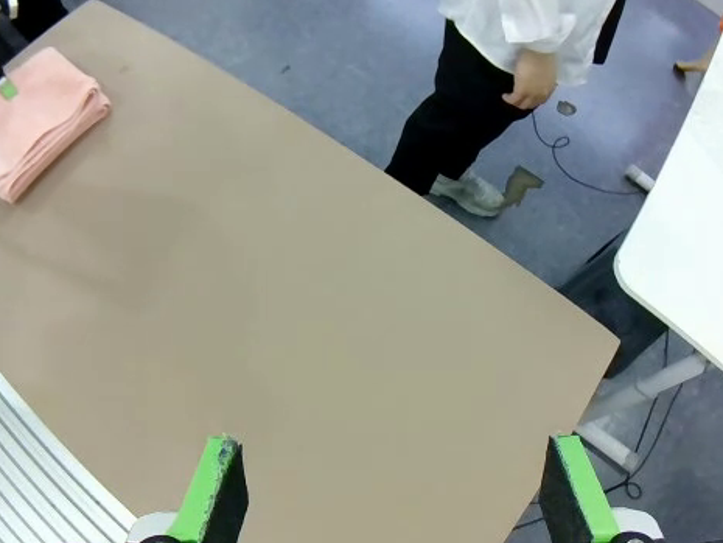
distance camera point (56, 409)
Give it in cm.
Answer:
about 67.0 cm
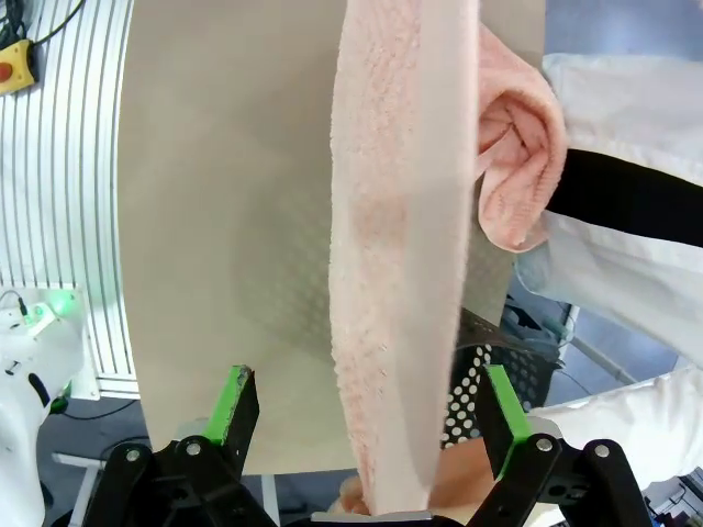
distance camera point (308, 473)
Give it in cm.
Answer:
about 181.6 cm
